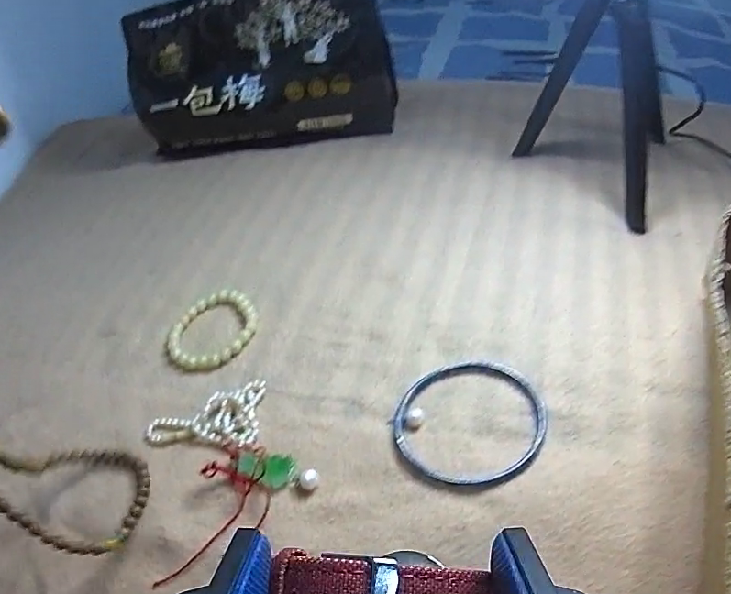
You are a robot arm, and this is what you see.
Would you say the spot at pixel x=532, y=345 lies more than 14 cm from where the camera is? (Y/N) Y
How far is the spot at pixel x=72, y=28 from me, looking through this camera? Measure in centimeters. 64.3
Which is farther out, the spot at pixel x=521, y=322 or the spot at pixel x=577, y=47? spot at pixel x=577, y=47
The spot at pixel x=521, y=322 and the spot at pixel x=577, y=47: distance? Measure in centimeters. 20.7
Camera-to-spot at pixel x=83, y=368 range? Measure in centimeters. 33.4
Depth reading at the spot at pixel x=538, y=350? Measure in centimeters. 27.9
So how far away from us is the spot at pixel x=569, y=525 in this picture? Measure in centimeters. 20.8
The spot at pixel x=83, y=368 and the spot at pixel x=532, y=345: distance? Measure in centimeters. 27.6
